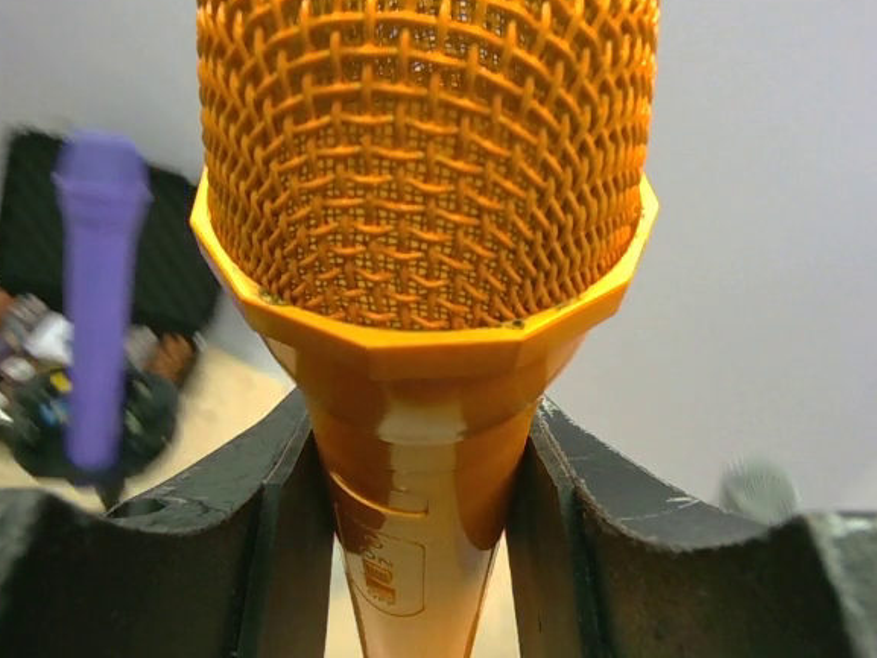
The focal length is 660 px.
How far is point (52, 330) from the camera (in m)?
0.822
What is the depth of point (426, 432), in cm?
7.9
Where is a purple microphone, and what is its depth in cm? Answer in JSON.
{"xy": [104, 190], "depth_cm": 38.2}
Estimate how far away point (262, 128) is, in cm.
6.3
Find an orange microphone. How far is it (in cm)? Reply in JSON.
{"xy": [426, 202], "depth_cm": 6.2}
